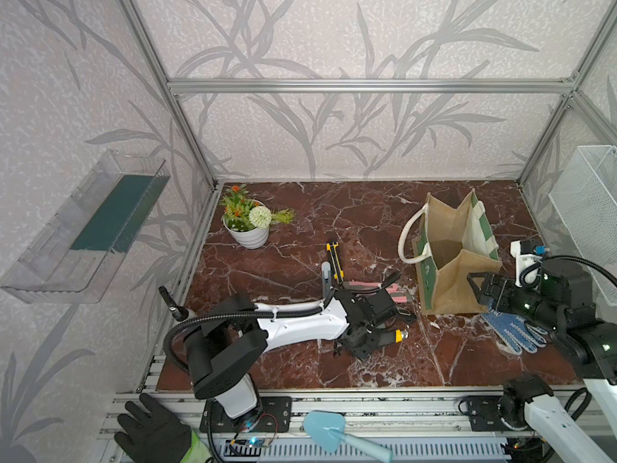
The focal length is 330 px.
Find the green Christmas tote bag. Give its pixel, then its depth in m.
(446, 245), 1.018 m
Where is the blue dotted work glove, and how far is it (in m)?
(519, 335), 0.866 m
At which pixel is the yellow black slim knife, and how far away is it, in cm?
(338, 273), 98.1 cm
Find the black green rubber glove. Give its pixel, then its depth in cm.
(164, 444), 71.2 cm
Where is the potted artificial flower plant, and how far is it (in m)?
(249, 221), 0.934 m
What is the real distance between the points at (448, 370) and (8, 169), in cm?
97.3
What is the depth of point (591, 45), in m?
0.877
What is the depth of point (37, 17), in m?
0.593
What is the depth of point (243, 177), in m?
1.262
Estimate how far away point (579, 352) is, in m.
0.459
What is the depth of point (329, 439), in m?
0.718
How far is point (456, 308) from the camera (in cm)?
88.6
